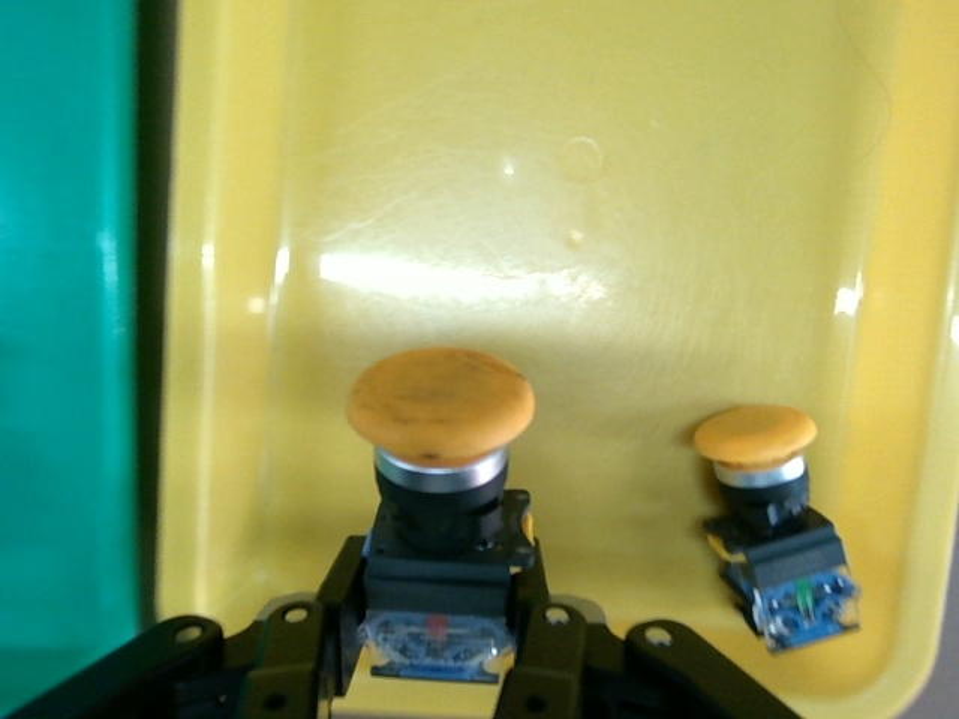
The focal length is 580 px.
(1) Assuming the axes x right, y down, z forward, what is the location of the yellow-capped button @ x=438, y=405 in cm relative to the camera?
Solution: -1.0, 0.9, 12.4
